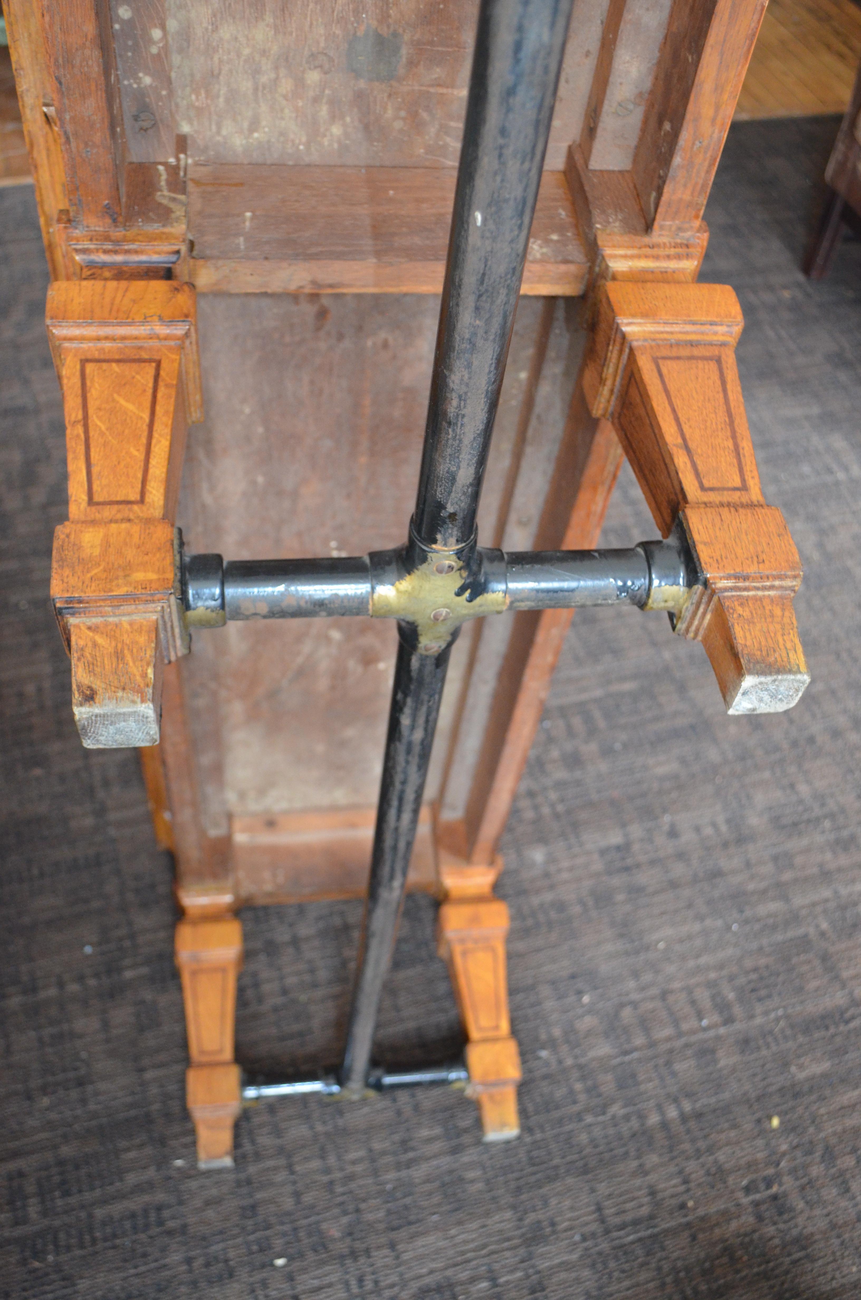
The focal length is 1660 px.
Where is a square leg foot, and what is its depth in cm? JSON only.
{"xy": [214, 1112], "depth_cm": 210.7}
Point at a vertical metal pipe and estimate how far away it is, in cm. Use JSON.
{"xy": [392, 842], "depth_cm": 157.6}
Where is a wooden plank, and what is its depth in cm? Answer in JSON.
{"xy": [353, 232], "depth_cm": 138.9}
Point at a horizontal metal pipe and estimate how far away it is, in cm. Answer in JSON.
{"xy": [372, 572], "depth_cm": 125.6}
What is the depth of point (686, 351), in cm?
133.8
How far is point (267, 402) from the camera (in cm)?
159.2
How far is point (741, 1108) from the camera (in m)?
2.256
